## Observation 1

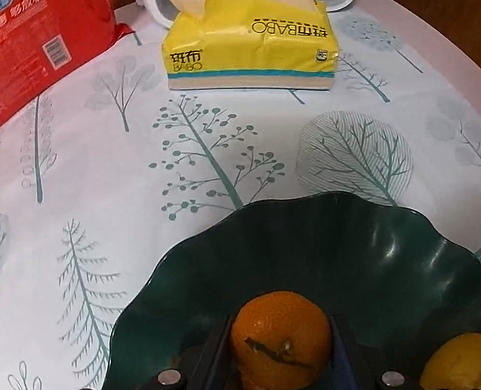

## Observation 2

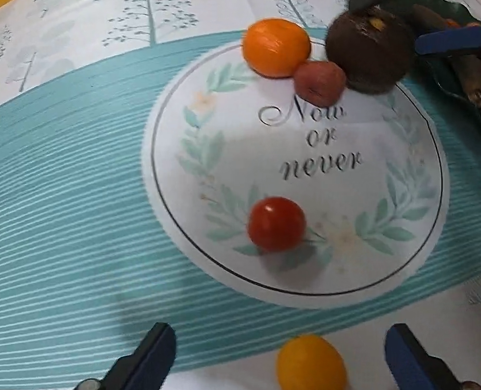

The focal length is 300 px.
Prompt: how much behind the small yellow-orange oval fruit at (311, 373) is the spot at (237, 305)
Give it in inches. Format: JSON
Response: {"estimate_in": 1.4}

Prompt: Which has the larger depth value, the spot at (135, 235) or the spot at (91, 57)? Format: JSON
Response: {"estimate": "spot at (91, 57)"}

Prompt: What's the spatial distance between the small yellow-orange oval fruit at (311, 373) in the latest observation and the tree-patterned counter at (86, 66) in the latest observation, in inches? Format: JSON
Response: {"estimate_in": 10.2}

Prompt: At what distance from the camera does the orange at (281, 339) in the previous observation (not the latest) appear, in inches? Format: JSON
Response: {"estimate_in": 3.5}

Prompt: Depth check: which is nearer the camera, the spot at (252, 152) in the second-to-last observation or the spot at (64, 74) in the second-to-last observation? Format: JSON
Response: {"estimate": "spot at (252, 152) in the second-to-last observation"}

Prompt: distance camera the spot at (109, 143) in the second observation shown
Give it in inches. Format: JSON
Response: {"estimate_in": 6.8}

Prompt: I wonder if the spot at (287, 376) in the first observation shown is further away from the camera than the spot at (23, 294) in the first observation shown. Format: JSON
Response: {"estimate": false}

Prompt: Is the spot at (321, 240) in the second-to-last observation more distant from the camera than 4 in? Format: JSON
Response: {"estimate": true}

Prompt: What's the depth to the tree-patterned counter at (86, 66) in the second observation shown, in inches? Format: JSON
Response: {"estimate_in": 8.0}

